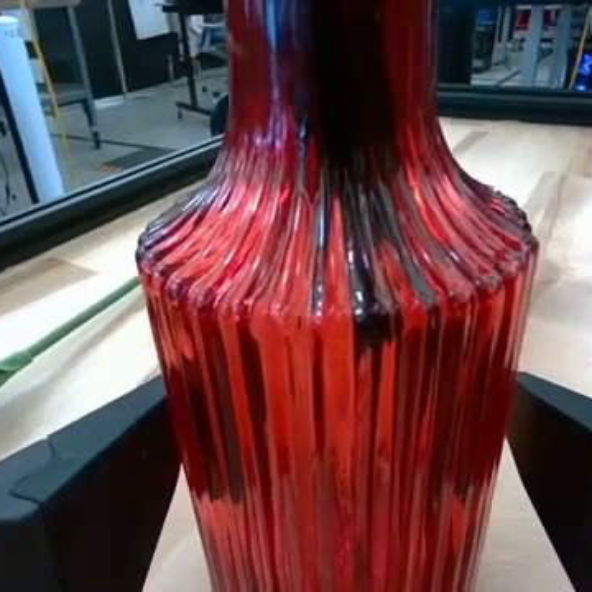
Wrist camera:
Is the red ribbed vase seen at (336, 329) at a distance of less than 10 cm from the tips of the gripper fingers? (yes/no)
yes
